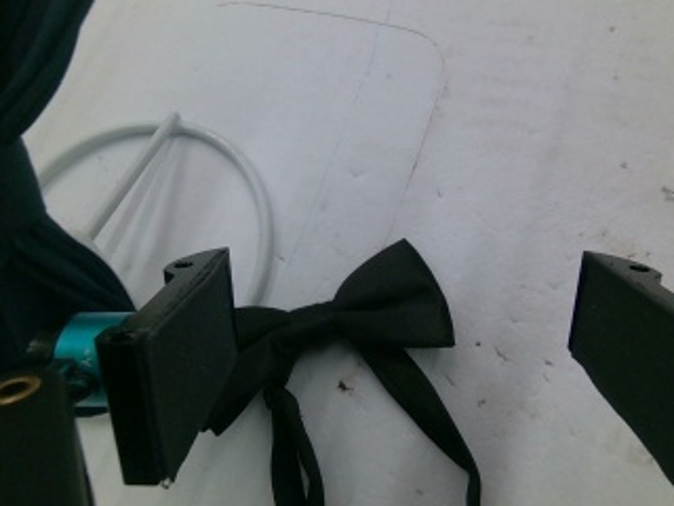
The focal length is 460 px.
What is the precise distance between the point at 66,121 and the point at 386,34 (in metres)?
0.17

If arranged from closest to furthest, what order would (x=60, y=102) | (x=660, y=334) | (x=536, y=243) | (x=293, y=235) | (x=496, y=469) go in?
1. (x=660, y=334)
2. (x=496, y=469)
3. (x=536, y=243)
4. (x=293, y=235)
5. (x=60, y=102)

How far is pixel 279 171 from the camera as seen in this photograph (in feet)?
0.68

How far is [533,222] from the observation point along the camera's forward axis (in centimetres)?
17.7

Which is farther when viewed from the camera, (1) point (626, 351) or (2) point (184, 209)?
(2) point (184, 209)

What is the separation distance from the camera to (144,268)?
206 mm

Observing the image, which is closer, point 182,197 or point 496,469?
point 496,469

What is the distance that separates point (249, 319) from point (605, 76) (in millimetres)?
181

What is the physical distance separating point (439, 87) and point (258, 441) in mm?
168

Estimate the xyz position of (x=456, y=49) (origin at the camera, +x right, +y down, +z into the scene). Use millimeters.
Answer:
(56, -95, 211)

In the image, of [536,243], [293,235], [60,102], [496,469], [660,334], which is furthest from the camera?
[60,102]

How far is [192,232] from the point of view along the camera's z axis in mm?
207

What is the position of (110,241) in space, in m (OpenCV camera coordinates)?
(-0.103, -0.005, 0.214)

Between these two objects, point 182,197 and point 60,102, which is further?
point 60,102

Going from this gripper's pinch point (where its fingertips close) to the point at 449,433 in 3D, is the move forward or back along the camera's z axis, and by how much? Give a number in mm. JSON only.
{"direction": "forward", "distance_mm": 40}

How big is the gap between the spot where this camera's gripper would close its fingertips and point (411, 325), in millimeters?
51

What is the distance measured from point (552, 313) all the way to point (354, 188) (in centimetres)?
9.3

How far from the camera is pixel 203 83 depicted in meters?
0.23

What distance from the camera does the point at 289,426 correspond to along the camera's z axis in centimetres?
16.3

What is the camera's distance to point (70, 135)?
239 mm

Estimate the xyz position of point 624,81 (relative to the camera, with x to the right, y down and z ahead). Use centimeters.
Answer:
(12.3, -7.4, 18.9)

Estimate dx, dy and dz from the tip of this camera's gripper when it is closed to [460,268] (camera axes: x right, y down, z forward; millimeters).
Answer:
(33, -1, 64)

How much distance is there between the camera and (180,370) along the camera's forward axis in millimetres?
76

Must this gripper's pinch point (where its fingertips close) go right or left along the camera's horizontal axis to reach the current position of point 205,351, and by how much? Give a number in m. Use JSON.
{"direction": "left", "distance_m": 0.040}

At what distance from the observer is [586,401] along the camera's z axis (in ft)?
0.50

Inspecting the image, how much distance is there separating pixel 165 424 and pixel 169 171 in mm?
172
